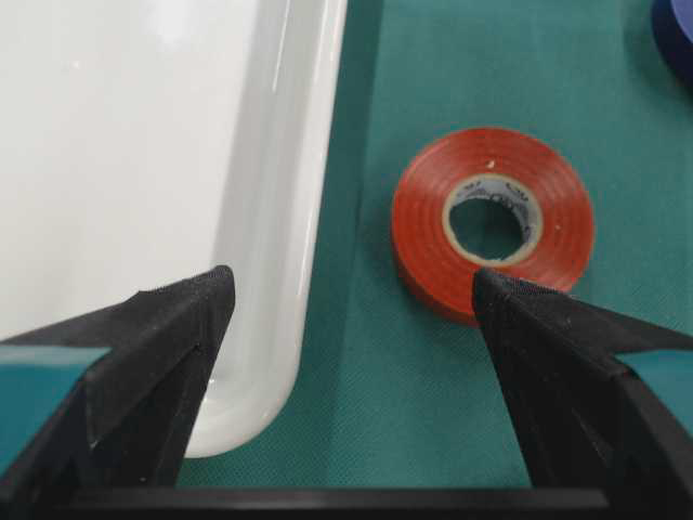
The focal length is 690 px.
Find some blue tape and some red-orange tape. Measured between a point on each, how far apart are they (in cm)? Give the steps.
Blue tape: at (669, 43), depth ≈ 28.9 cm
Red-orange tape: at (501, 165), depth ≈ 25.7 cm
Offset in the image plane ≈ 9.6 cm
Depth offset = 28.9 - 25.7 = 3.2 cm
Straight-line distance = √(offset in the image plane² + depth offset²) = √(9.6² + 3.2²) = 10.1 cm
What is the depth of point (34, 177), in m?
0.27
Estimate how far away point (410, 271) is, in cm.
24.5
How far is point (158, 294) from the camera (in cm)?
13.9
